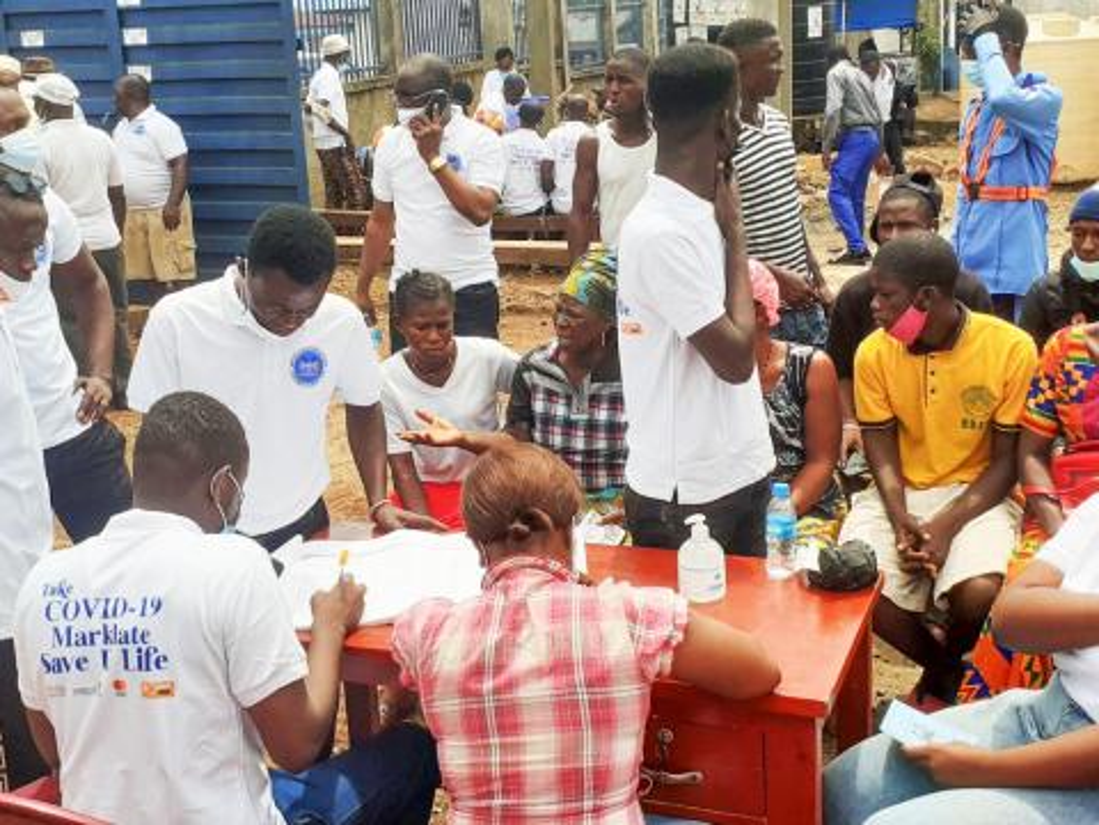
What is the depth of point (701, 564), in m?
3.04
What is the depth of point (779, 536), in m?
3.29
